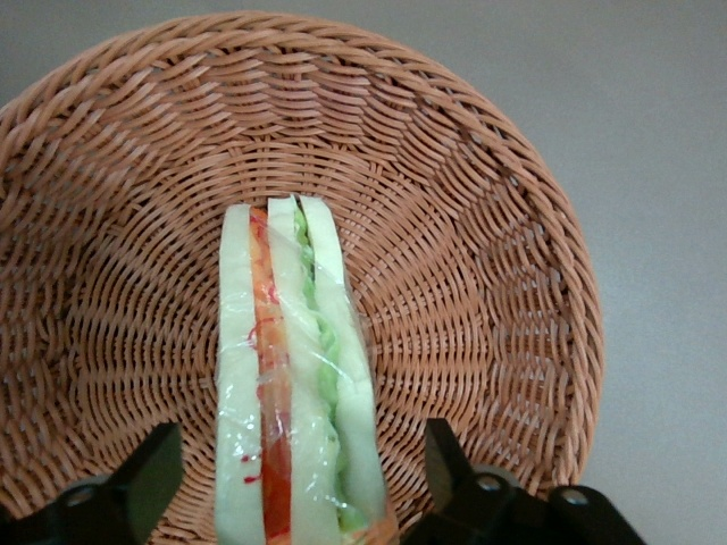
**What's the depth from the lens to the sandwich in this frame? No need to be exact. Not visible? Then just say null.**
About 5 inches.

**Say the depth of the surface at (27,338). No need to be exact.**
8 inches from the camera.

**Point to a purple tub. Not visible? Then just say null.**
null

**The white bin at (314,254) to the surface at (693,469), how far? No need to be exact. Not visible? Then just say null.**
null

